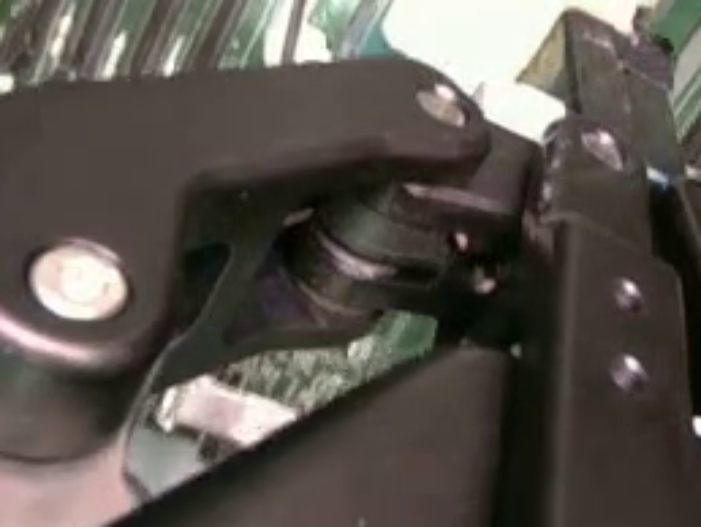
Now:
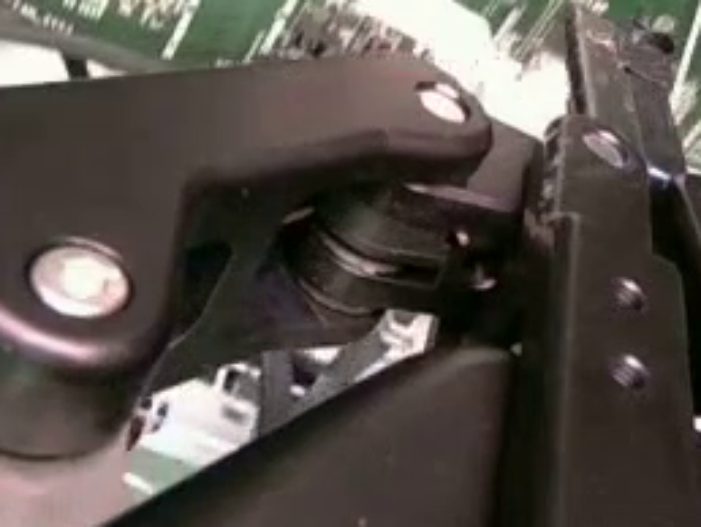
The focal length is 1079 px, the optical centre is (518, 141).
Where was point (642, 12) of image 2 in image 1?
hidden
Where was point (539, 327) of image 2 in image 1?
on the gripper
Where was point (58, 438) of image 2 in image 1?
on the gripper
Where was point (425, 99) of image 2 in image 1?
on the gripper
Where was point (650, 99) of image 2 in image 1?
on the gripper
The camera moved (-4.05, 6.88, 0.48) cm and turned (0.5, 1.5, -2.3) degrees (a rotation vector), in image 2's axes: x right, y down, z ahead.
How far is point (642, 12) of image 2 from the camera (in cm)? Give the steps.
Match in image 1: hidden, so can't triangulate
Estimated depth ≈ 23.7 cm
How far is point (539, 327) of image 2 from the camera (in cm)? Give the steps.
Match in image 1: it moves with the camera, so can't triangulate
Estimated depth ≈ 8.8 cm
